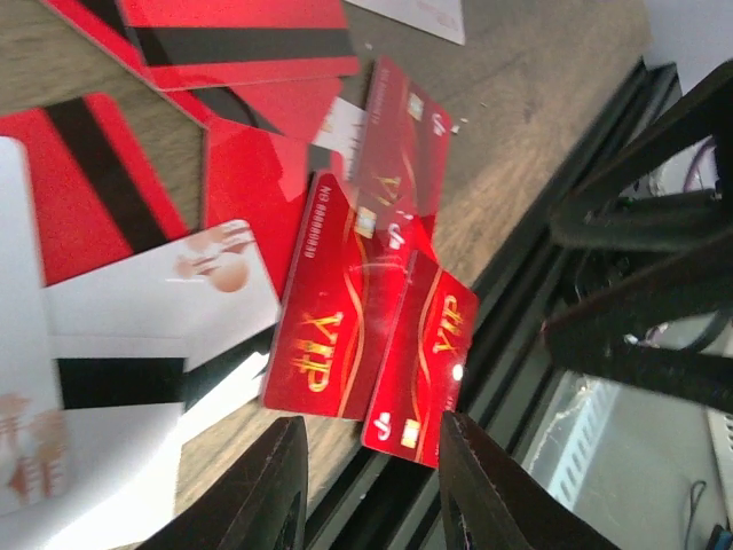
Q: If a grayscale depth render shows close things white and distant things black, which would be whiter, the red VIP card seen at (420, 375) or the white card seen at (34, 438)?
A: The white card
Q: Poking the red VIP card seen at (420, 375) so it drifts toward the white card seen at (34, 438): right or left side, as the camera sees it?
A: Right
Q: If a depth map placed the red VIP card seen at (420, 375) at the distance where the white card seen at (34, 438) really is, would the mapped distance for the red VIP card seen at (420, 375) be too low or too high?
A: Too low
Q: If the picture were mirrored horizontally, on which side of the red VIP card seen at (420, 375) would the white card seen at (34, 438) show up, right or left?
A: Right
